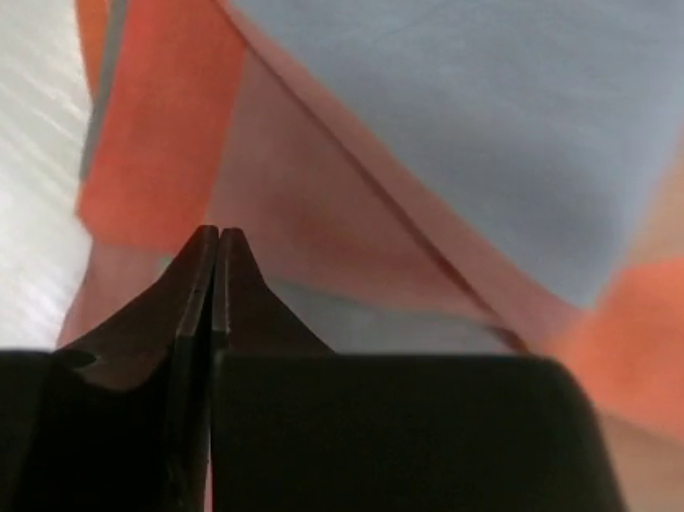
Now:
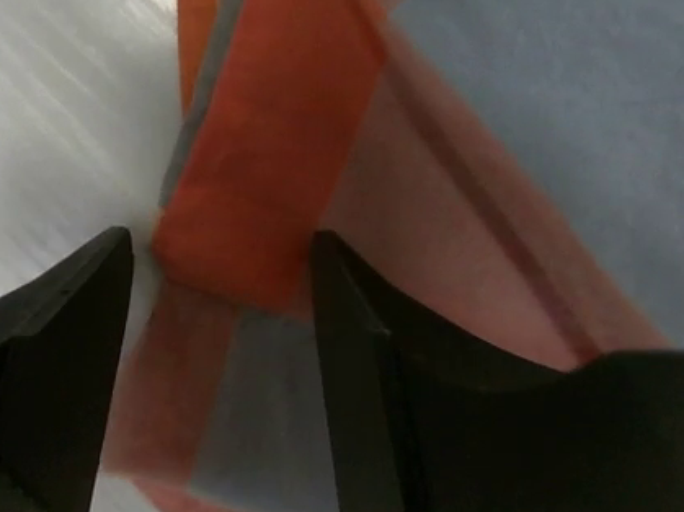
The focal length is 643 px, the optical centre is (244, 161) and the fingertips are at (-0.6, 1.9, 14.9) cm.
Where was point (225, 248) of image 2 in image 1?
[138, 207]
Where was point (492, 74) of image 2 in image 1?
[303, 27]
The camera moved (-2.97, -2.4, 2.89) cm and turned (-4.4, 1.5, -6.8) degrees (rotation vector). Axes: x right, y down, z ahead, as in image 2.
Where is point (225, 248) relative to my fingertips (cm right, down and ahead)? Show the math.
Same point in image 1: (138, 207)
Lens distortion: small
Without the rotation = (138, 207) rotated by (4.4, -1.5, 6.8) degrees = (119, 144)
Parallax in x = 119 - 225 = -106 px
Pixels from centre = 119 - 244 = -125 px
Depth = (focal length * move right - pixels from centre * move ahead) / parallax = (643 * (-2.97) - (-125) * 2.89) / (-106) = (-1909.71 - (-361.25)) / (-106) = -1548.46 / (-106) = 14.6 cm
Right of the camera = (x - centre x) * depth / focal length = (225 - 244) * 14.6 / 643 = -0.4 cm
Down from the camera = (y - centre y) * depth / focal length = (248 - 161) * 14.6 / 643 = 2.0 cm
Offset = (right, down, depth) - fingertips = (-0.4, 2.0, 14.6) - (-0.6, 1.9, 14.9) = (0.2, 0.1, -0.3) cm
Would the fingertips close on that exact spot? yes
